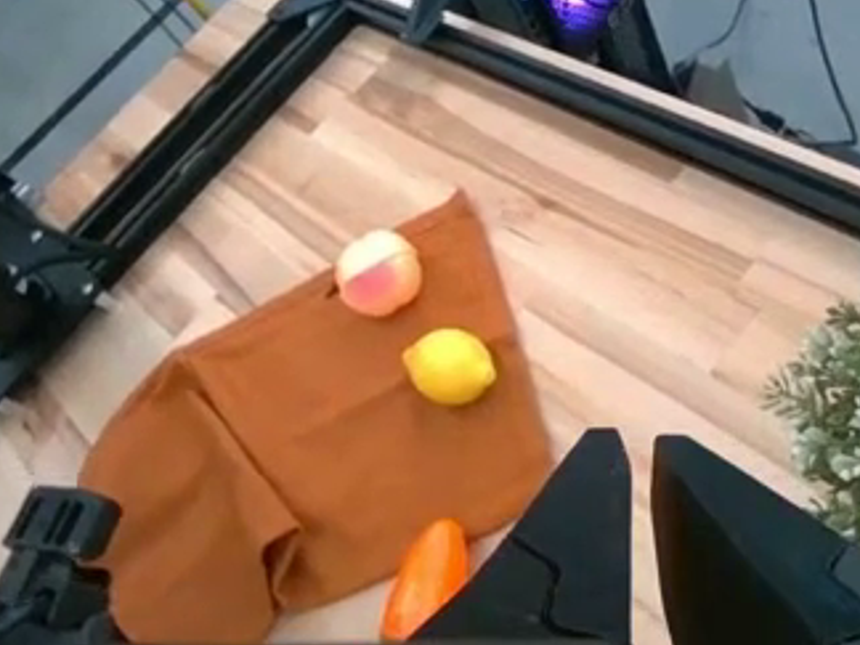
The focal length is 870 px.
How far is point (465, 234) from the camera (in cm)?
57.1
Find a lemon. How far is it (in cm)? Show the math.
Position in the image: (447, 359)
Opposite edges: (421, 338), (480, 396)
Size in the image = √((480 - 421)² + (396 - 338)²) = 83 px
Actual size ≈ 4.7 cm
Depth = focal length · actual size / size in the image = 870 · 4.7 / 83 = 49.3 cm
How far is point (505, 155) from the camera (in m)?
0.599
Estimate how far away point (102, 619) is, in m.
0.410
